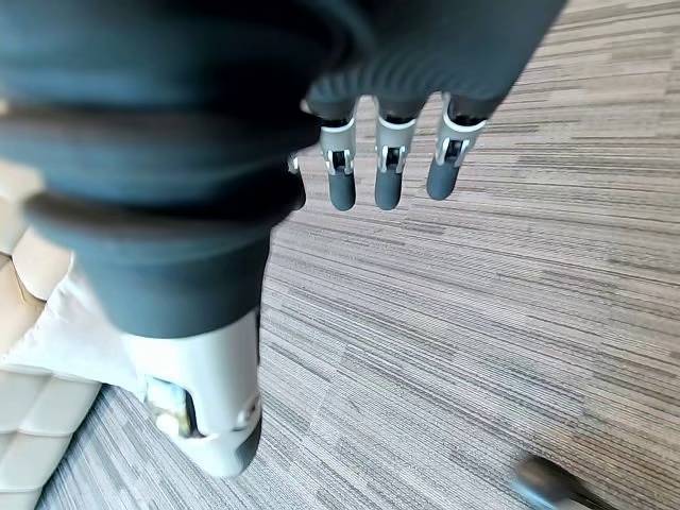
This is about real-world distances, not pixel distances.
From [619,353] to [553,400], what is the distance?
122 millimetres

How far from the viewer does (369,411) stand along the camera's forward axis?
26.99 inches

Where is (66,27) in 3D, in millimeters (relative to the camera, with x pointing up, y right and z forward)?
(26, -28, 36)

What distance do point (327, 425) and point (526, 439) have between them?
0.372 m

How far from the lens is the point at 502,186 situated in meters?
0.723

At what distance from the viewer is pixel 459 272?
699mm

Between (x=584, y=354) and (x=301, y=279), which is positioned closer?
(x=584, y=354)

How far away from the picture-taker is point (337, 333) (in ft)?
2.617

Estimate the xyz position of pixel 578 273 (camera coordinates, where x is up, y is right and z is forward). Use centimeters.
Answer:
(-0.6, 44.1, 58.6)

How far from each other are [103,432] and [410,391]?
1.027 metres

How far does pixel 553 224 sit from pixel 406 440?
19.39 inches

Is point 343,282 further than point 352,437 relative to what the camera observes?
Yes

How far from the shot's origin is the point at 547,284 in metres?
0.606

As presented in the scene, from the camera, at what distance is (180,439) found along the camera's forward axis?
0.081 m

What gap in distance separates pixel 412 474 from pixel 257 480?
14.30 inches

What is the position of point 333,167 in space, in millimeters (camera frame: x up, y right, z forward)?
(47, 4, 154)

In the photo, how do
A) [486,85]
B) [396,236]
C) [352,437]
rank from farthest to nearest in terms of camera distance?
[396,236] > [352,437] > [486,85]

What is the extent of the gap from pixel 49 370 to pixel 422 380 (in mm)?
1104

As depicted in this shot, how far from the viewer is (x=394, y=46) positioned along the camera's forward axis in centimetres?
6.7

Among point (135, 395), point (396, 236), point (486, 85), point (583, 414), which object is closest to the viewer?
point (486, 85)

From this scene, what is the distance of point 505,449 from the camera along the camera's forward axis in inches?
21.45

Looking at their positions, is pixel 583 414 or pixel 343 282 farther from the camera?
pixel 343 282

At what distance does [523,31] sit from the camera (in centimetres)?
6.8
